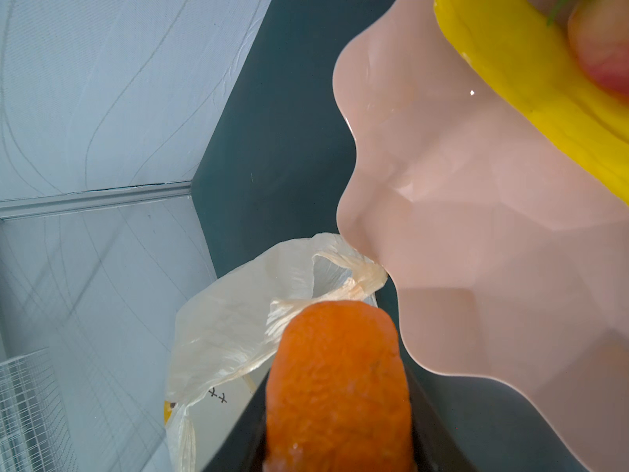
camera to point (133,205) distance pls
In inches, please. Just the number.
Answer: 27.9
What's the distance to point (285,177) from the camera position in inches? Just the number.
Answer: 14.7
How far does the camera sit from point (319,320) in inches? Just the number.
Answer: 3.1
